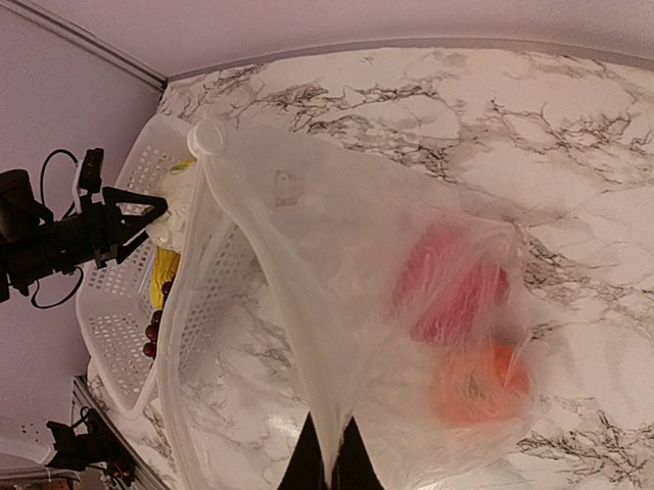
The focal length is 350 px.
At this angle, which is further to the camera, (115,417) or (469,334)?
(115,417)

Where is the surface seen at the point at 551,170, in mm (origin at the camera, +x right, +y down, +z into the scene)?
(212, -65, 269)

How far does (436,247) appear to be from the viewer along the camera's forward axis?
0.891ft

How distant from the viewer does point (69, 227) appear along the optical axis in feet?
1.078

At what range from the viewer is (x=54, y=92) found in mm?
532

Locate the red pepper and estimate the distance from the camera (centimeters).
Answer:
(450,287), 25.9 centimeters

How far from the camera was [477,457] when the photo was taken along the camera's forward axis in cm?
23.4

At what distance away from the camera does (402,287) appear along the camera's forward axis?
0.860 feet

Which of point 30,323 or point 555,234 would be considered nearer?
point 555,234

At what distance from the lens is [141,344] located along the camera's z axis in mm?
482

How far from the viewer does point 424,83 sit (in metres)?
0.353

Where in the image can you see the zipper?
[264,267]

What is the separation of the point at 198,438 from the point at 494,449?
38.1cm

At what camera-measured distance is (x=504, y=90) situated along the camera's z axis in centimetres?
30.4

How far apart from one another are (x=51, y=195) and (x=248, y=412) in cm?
58.8

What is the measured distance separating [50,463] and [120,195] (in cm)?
50.6

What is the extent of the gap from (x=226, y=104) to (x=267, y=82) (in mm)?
85

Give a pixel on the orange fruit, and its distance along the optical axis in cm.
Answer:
(480, 383), 23.6 cm

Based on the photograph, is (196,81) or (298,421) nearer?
(298,421)

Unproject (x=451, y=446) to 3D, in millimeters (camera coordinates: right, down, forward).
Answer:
(105, 161, 233)
